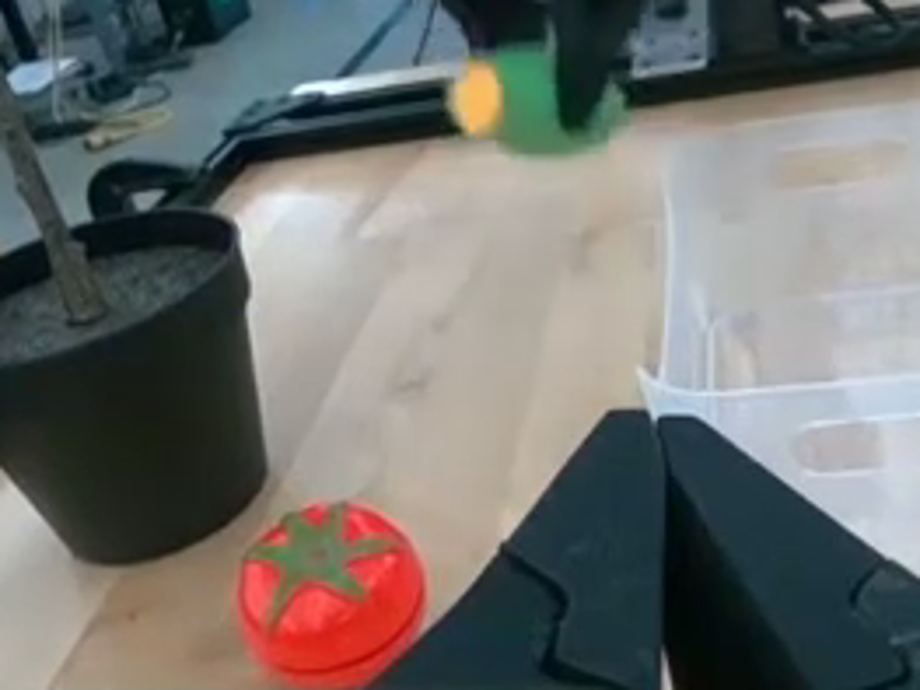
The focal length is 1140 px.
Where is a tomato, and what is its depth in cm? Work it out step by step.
Pixel: (330, 597)
Edges: (263, 662), (396, 529)
Apparent span = √((396 - 263)² + (662 - 529)²) = 188 px
Physical span ≈ 5.3 cm
Depth = focal length × physical span / apparent span = 1140 × 5.3 / 188 = 32.1 cm
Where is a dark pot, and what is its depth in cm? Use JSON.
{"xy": [120, 429], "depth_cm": 37.9}
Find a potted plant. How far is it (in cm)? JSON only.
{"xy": [75, 348], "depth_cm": 35.6}
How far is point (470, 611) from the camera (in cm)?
6.9
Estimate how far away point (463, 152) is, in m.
0.738
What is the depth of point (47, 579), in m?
0.416
